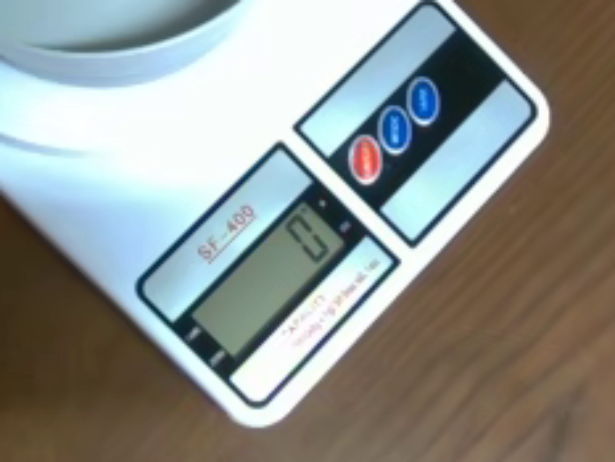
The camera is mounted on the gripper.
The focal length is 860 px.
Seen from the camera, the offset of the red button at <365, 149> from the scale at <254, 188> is 4cm right, 1cm up and 1cm forward.
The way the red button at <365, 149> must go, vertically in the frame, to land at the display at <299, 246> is down.
